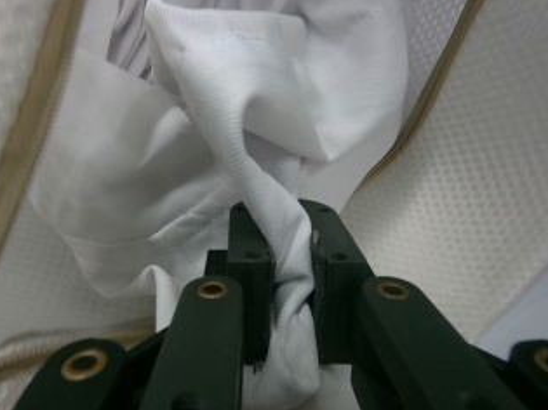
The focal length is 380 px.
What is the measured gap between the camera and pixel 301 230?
91 millimetres

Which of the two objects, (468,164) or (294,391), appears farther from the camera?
(468,164)

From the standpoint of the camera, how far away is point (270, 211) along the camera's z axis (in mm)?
88

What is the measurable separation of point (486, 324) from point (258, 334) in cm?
11.0

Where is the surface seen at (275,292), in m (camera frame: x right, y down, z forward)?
(0.000, 0.020, 0.086)

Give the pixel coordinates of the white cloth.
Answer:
(246,127)

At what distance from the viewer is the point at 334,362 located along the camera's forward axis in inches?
3.10

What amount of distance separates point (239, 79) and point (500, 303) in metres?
0.133

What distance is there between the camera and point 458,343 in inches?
2.27

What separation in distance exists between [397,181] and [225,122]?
4.63 inches

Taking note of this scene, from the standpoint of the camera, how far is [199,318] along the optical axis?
62mm

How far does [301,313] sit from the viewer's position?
82mm

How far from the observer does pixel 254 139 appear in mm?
103

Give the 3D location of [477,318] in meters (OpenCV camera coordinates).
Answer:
(0.077, 0.043, 0.148)

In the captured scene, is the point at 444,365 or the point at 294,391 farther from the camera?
the point at 294,391

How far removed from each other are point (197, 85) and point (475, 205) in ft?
0.434

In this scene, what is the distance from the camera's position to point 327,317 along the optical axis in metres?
0.077

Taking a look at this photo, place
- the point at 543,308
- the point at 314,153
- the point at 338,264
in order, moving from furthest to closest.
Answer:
the point at 543,308 → the point at 314,153 → the point at 338,264
